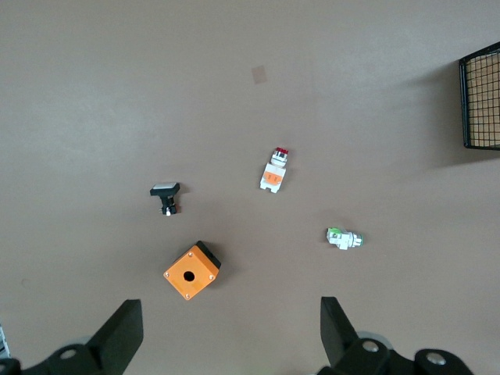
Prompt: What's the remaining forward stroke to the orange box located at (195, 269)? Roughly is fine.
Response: 0.40 metres.

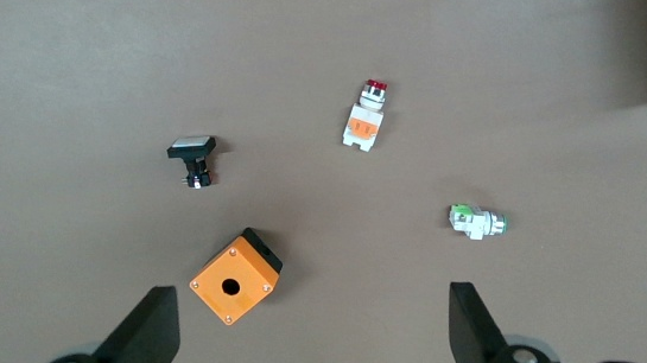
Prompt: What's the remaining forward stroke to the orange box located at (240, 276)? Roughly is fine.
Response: 0.36 metres.

